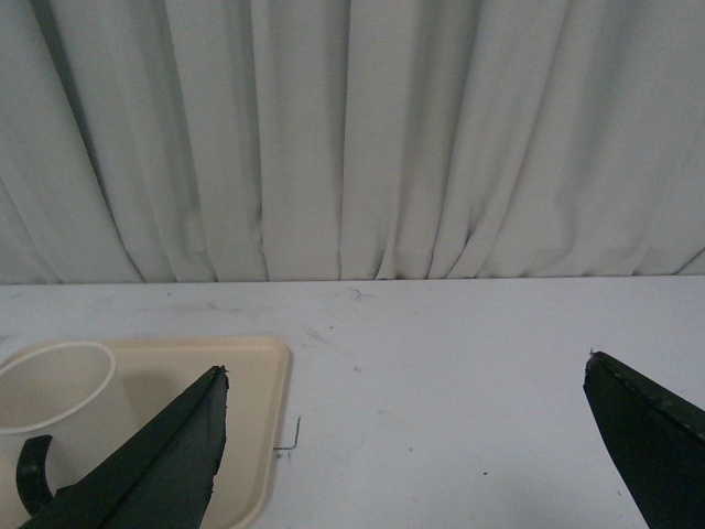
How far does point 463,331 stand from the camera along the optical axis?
53.3 centimetres

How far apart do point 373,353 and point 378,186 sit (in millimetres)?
195

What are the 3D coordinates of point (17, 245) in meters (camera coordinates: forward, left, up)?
(0.576, 0.446, 0.033)

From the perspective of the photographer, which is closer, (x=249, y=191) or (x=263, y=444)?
(x=263, y=444)

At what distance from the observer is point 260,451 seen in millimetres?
384

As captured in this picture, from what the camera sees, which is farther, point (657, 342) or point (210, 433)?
point (657, 342)

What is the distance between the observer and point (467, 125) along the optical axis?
478mm

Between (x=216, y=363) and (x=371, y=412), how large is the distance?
0.183 meters

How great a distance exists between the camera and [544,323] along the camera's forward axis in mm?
545

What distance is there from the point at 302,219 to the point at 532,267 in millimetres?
331

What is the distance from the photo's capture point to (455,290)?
60.9cm

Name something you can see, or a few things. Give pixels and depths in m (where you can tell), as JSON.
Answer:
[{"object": "mug", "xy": [50, 398]}, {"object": "plate", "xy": [247, 440], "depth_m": 0.395}]

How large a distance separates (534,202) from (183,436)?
1.796 ft

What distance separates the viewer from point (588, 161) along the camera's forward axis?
1.702 ft

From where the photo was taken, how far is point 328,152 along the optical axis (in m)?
0.512

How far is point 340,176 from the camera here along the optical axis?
53.2cm

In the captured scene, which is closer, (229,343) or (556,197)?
(229,343)

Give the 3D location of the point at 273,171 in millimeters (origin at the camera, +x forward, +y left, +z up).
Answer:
(516, 93, 116)
